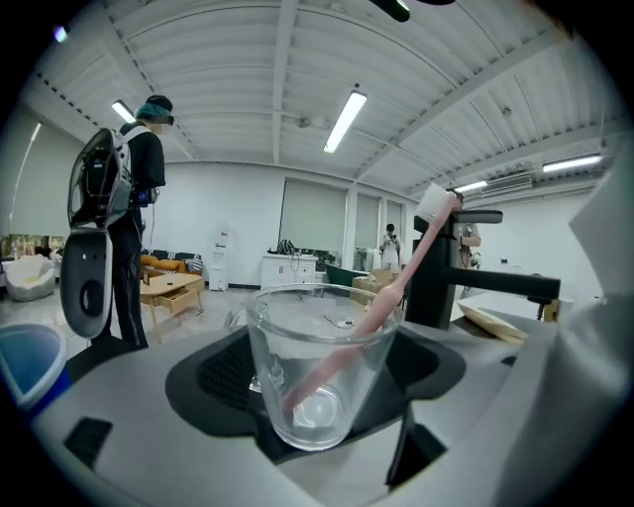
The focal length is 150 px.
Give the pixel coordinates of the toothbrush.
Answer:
(408,266)

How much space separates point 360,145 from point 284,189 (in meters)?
1.865

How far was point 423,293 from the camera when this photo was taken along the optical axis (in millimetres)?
146

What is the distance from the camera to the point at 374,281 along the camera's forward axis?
2508 mm

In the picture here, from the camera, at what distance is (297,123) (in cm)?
156.7

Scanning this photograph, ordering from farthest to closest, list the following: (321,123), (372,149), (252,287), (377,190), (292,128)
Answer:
(377,190) → (252,287) → (372,149) → (292,128) → (321,123)

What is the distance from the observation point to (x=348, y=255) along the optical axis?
363.5 cm

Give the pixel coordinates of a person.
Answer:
(125, 229)

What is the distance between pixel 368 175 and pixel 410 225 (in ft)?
6.346

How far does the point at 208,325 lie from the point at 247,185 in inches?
110.37

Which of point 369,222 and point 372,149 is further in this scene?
point 369,222

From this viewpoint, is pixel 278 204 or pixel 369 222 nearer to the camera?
pixel 278 204

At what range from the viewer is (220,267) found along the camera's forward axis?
2.533m

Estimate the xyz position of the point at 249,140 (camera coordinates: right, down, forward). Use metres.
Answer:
(-1.344, -2.149, 2.295)

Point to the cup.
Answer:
(320, 368)

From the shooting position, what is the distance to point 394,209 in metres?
4.042

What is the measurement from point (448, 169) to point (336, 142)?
2.593 m

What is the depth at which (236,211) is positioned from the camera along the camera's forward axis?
9.435 feet

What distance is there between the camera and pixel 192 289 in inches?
52.62

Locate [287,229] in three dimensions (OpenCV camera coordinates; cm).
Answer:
(-72.6, -53.7, 331.8)
